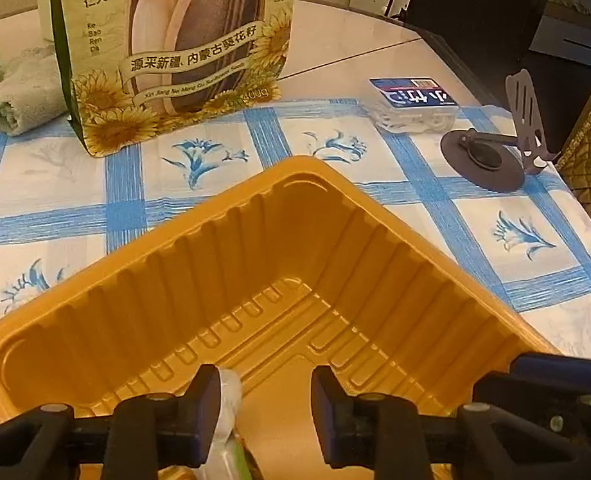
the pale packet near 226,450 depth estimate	0.194 m.
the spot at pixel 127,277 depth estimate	0.209 m.
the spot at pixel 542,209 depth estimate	0.392 m.
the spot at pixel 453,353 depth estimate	0.244 m.
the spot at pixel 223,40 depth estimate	0.348 m.
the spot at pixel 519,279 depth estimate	0.331 m.
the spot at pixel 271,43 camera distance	0.385 m.
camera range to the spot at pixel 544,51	2.808 m.
